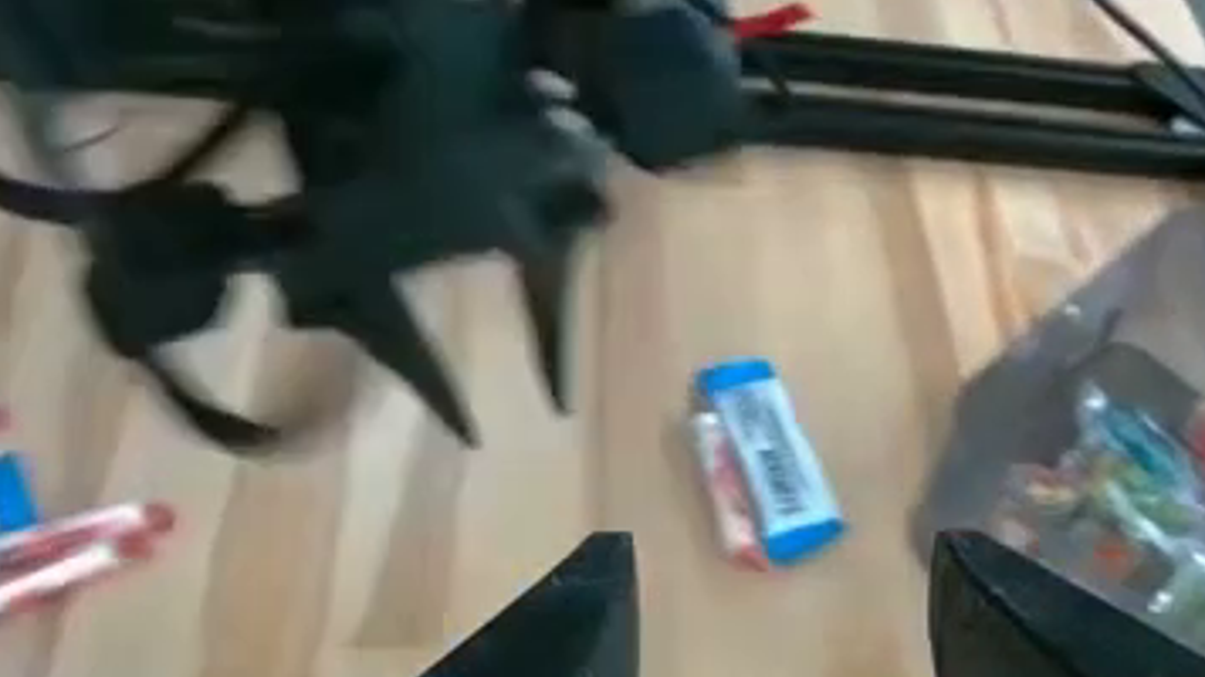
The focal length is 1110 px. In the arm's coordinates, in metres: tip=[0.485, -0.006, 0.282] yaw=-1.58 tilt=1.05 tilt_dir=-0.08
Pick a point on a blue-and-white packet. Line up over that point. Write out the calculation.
Blue-and-white packet: pixel (770, 451)
Going straight down, the gripper lands: below the picture
Error right in the picture ~ 0.049 m
Error up in the picture ~ 0.212 m
Picture right, in the arm's axes = (cos(yaw), sin(yaw)) = (cos(-1.58), sin(-1.58)) = (-0.009, -1.000)
Picture up, in the arm's axes = (-sin(yaw), cos(yaw)) = (1.000, -0.009)
Move = error right * picture right + error up * picture up = 0.049 * (-0.009, -1.000) + 0.212 * (1.000, -0.009) = (0.212, -0.051) m
Goal = tip + move = (0.485, -0.006) + (0.212, -0.051) = (0.697, -0.057) m
Distance to move = sqrt(0.212**2 + (-0.051)**2) = 0.218 m
Lined up to begin with (within 0.02 m)? 0.218 >= 0.02, so no
